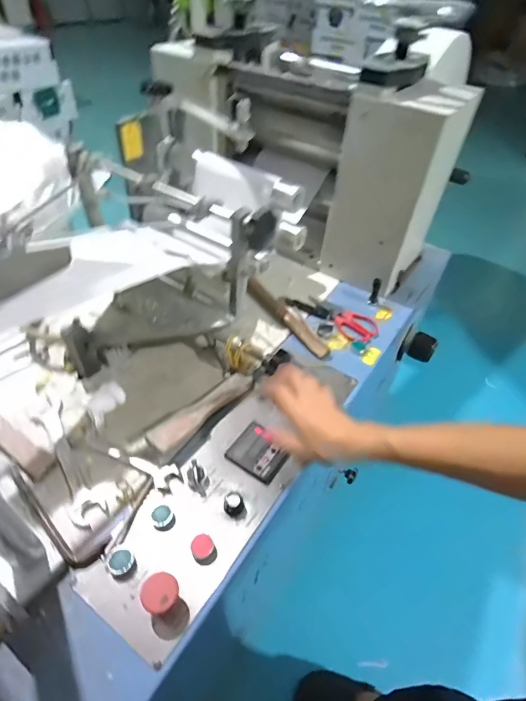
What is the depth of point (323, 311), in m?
0.81
